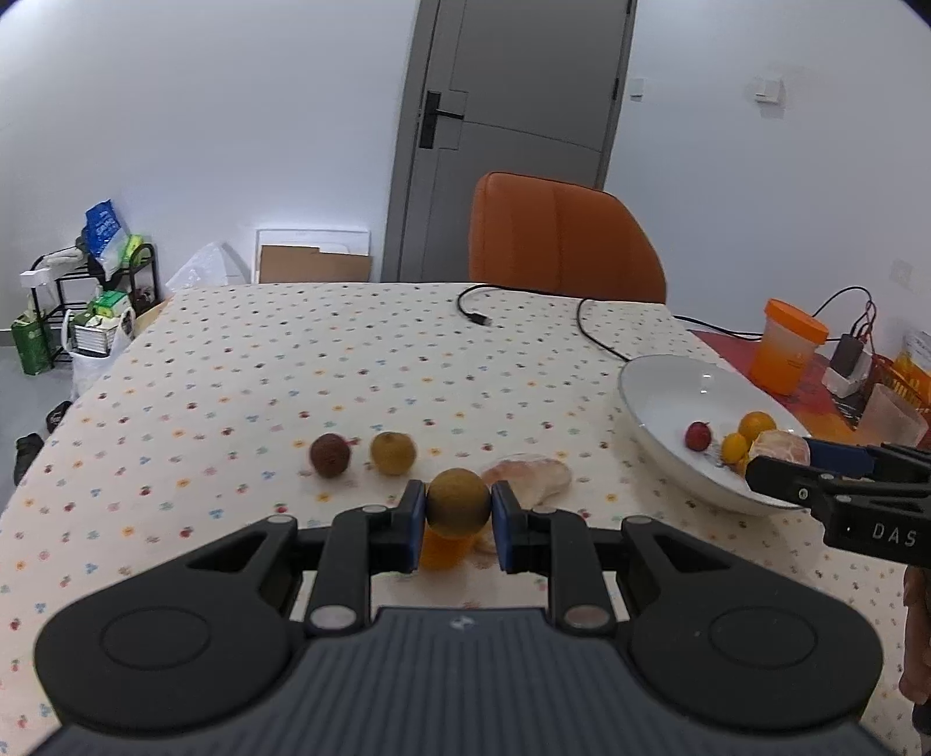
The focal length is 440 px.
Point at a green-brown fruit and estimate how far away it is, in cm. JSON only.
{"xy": [393, 452], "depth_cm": 24.9}
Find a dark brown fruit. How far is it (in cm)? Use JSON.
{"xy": [331, 452], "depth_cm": 23.9}
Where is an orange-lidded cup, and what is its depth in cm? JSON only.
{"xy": [793, 334], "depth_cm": 43.2}
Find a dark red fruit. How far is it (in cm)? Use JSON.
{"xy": [696, 434], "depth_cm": 31.1}
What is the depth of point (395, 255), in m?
1.690
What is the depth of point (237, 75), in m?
1.151
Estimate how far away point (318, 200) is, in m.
1.518
